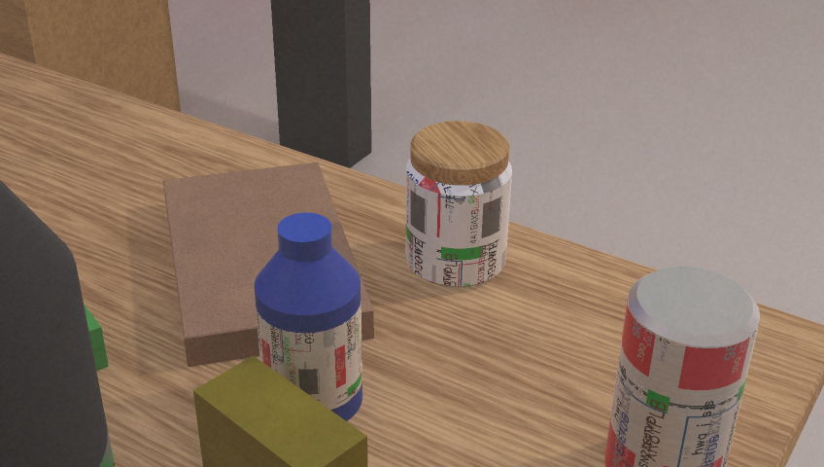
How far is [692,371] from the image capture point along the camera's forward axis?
1.788 ft

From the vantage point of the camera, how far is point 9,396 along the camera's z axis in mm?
361

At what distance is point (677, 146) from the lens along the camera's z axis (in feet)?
7.42

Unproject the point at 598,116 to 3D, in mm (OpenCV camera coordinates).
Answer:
(399, -251, 2371)

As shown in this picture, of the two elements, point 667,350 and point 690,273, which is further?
point 690,273

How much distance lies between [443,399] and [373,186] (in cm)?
25.9

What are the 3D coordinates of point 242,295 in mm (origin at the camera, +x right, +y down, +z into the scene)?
(-111, 40, 724)

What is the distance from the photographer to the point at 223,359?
703 mm

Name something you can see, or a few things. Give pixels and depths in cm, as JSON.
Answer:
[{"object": "jar", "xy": [458, 203], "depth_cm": 73.0}]

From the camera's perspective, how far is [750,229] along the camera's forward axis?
2.00 m

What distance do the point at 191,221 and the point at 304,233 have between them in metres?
0.22

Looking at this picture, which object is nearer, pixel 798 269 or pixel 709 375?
pixel 709 375

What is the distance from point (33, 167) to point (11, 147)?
4.5 cm

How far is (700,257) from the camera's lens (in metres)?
1.93

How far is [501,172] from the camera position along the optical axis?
737mm

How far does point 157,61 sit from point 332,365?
1734 mm

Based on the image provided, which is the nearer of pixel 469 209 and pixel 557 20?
pixel 469 209

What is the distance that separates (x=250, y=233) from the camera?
2.577ft
